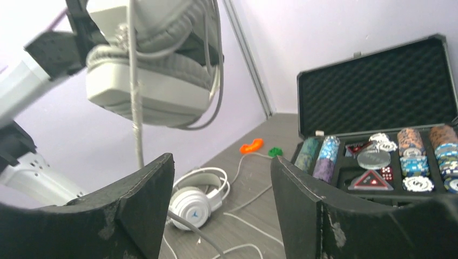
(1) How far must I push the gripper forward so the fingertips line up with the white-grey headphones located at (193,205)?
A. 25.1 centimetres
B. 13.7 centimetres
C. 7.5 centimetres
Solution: B
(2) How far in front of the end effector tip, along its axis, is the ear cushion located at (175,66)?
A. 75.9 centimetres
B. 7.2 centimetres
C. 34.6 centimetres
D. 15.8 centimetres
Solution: B
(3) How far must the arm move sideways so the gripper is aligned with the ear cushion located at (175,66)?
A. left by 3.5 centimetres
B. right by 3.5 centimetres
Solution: A
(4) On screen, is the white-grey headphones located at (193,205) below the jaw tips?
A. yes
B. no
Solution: A
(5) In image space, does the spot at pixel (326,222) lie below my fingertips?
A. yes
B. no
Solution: A
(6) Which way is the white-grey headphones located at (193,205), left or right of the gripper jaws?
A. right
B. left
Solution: B
